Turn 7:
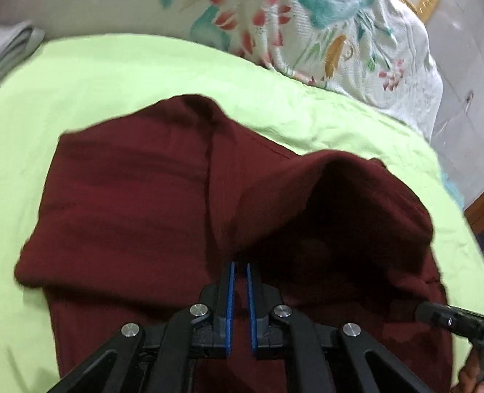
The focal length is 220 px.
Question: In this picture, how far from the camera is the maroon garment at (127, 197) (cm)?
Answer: 15 cm

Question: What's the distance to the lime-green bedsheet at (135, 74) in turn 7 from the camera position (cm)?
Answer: 25 cm

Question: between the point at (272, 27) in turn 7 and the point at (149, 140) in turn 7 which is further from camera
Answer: The point at (272, 27) in turn 7

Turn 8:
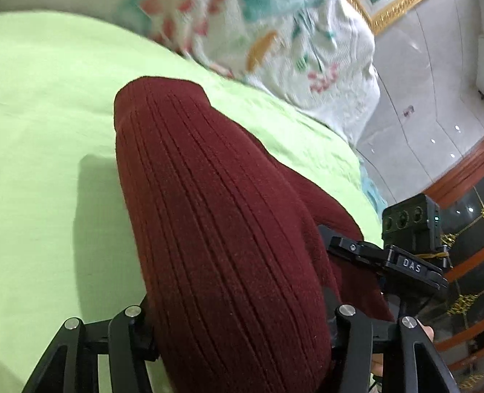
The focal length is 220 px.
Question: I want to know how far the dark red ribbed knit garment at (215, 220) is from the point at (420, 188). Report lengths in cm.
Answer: 222 cm

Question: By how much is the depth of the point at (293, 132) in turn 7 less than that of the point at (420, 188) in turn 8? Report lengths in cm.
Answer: 125 cm

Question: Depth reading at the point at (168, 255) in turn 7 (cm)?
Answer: 14 cm

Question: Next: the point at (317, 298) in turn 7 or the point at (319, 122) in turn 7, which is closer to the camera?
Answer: The point at (317, 298) in turn 7

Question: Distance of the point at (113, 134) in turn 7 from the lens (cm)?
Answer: 18 cm

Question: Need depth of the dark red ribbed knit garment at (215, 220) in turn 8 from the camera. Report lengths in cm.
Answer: 8 cm

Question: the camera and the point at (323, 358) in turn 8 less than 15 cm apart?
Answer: Yes

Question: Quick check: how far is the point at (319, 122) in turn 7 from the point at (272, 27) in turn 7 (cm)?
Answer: 22 cm

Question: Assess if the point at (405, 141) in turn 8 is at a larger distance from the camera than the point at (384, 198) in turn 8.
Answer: No

